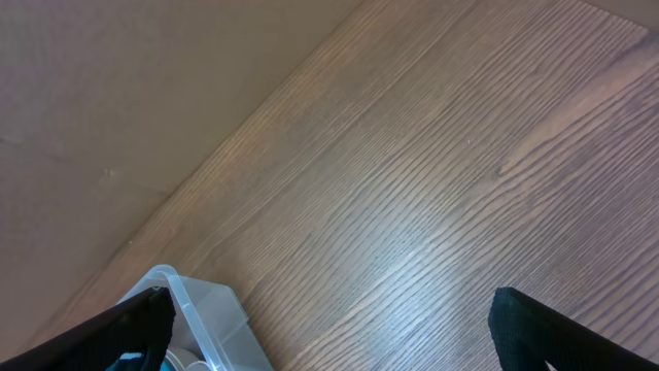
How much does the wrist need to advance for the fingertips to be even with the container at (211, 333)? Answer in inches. 8.1
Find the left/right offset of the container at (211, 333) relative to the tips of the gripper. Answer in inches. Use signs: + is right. -5.3
